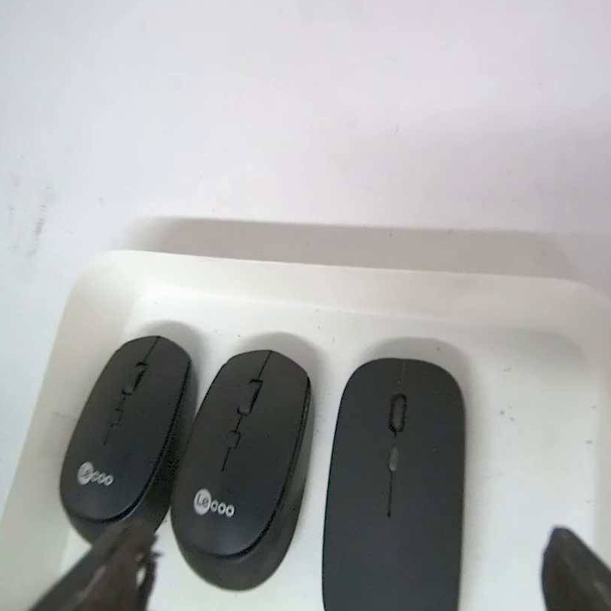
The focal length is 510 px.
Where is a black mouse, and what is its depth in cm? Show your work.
Location: (397, 458)
Edge pixels: (325, 507), (462, 513)
Size in pixels = √((462 - 325)² + (513 - 507)²) = 137 px
Real size ≈ 5.7 cm
Depth = focal length · real size / size in pixels = 510 · 5.7 / 137 = 21.2 cm
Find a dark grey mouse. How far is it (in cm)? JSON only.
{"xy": [121, 458], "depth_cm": 24.5}
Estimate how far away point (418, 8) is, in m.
0.318
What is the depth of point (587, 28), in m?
0.280
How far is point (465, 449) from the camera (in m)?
0.217
